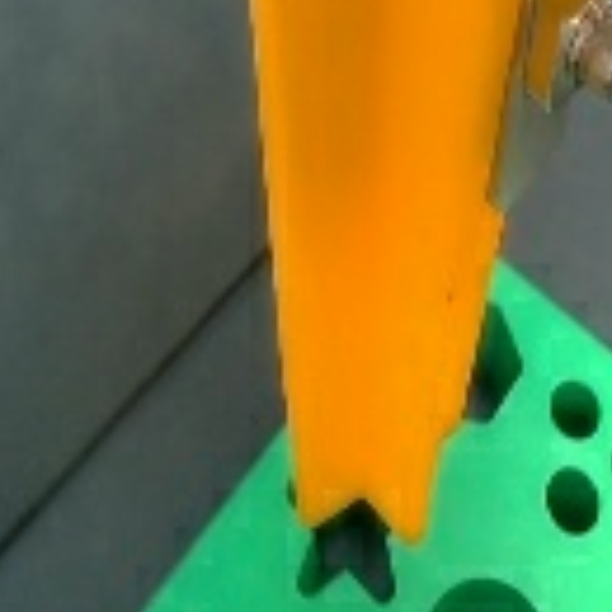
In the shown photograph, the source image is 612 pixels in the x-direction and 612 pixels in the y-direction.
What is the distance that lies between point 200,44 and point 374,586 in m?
0.23

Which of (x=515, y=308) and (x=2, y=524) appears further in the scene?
(x=2, y=524)

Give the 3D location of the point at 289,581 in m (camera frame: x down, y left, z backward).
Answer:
(0.081, 0.006, -0.299)

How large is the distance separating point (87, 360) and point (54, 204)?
2.35 inches

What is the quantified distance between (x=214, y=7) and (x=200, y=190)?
76 millimetres

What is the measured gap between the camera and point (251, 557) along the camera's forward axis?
1.001ft

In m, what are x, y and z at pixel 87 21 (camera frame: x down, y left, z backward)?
(-0.107, 0.108, -0.372)

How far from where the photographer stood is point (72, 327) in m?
0.38

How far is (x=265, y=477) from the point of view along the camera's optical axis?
0.32 m

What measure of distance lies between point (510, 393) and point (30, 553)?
0.764 feet

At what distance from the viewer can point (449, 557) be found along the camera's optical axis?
0.967 ft

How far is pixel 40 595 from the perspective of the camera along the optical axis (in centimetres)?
36.2

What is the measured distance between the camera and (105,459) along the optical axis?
1.270ft

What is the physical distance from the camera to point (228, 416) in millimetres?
389

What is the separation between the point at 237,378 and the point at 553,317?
0.17 meters

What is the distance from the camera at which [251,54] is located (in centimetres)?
41.2

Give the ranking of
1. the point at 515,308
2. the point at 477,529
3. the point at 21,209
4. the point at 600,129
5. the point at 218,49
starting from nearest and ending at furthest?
the point at 477,529
the point at 515,308
the point at 21,209
the point at 218,49
the point at 600,129

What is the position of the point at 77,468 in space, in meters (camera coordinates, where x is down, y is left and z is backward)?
(0.060, 0.112, -0.387)

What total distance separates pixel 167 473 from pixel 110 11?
176 mm

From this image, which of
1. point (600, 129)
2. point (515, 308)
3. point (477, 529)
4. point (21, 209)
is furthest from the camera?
point (600, 129)

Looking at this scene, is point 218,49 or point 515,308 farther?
point 218,49

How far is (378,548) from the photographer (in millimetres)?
343
